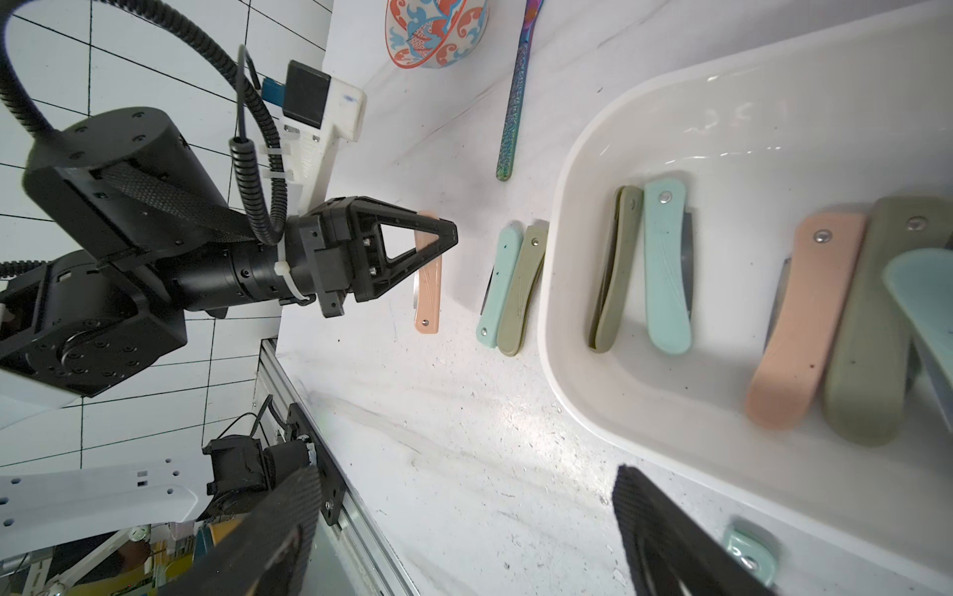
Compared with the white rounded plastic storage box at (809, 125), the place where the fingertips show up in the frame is lower.
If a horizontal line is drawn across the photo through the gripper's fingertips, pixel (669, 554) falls below it.
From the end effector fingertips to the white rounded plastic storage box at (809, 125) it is 22cm.
